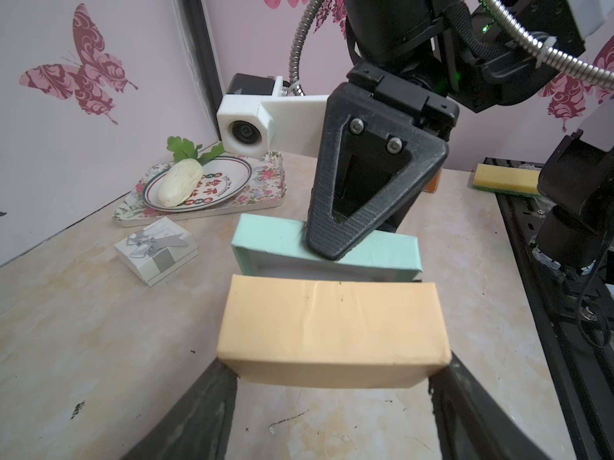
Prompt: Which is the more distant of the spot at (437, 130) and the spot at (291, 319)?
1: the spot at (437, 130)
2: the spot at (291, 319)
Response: 1

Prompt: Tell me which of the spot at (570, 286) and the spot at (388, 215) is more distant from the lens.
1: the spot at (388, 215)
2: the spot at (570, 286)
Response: 2

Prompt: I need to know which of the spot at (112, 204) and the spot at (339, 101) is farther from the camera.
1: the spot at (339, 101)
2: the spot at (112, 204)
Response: 2

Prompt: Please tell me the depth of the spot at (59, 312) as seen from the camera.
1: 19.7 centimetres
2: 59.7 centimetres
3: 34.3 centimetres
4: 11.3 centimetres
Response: 3

